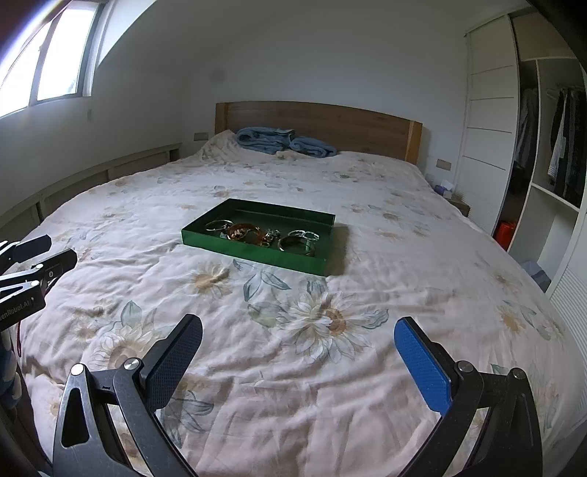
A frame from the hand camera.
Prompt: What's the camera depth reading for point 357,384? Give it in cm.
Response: 21.6

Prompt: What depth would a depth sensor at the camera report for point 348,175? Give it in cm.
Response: 122.0

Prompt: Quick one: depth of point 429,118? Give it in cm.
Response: 154.3

